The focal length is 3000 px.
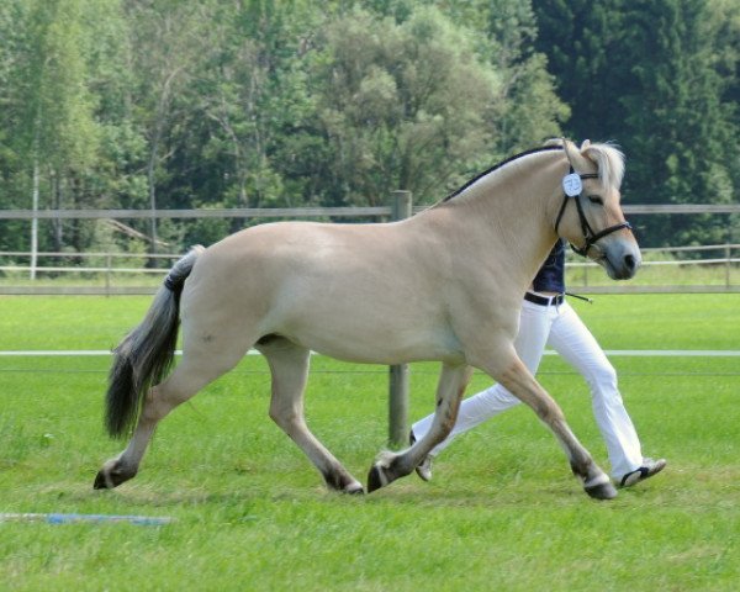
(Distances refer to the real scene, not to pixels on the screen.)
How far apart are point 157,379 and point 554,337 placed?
6.86ft

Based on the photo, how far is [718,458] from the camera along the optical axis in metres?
17.6

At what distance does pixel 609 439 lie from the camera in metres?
15.7

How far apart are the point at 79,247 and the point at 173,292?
36.7m

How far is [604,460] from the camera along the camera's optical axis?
57.7ft

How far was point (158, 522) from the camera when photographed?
41.3ft

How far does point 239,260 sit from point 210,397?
11.0 metres

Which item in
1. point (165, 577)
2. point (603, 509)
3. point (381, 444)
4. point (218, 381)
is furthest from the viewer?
point (218, 381)

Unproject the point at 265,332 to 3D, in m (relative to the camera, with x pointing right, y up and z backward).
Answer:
(-0.51, -0.18, -14.81)

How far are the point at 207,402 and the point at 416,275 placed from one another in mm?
10277

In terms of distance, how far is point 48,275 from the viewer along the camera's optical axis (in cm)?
3387

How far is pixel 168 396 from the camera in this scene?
14.9 meters

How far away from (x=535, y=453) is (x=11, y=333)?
23.1 meters

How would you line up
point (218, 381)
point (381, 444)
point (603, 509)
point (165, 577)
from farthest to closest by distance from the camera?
point (218, 381)
point (381, 444)
point (603, 509)
point (165, 577)

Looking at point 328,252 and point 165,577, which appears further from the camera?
point 328,252

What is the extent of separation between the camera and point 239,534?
12.3m

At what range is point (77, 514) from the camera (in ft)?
42.3

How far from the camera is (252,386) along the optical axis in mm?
27578

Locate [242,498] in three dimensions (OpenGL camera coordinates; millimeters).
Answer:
(-621, -986, -14594)

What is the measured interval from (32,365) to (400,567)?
64.5ft

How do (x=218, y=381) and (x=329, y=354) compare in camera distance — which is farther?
(x=218, y=381)

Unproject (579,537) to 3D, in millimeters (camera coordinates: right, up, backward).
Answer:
(864, -997, -12414)

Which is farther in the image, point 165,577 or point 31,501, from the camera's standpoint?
point 31,501
